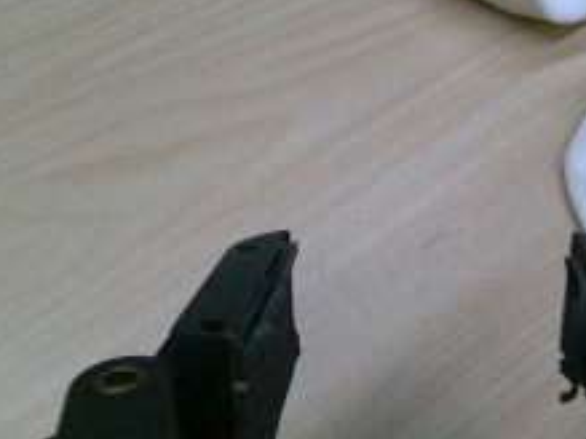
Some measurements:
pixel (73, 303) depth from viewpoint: 14.9cm
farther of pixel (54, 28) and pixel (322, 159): pixel (54, 28)
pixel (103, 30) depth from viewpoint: 20.9cm
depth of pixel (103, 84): 19.4cm
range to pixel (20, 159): 17.7cm
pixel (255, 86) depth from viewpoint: 18.9cm
